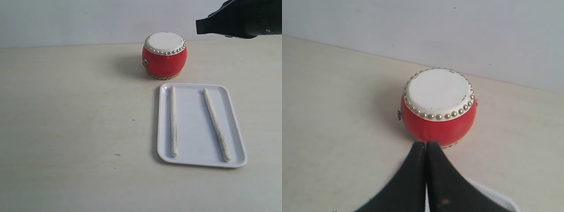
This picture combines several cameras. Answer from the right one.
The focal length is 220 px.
The z-distance from the camera to point (328, 135) is 43.6 cm.
The depth of the drum at (438, 107) is 34.0 cm.
The distance from point (443, 22) to the drum at (438, 107) is 21.1 cm.
Point (317, 136) lies at a distance from point (449, 21) of about 35.5 cm.
From where the picture was taken, point (317, 136) is about 43.6 cm away.
The distance between the camera and point (313, 11) comes out to 57.5 cm.
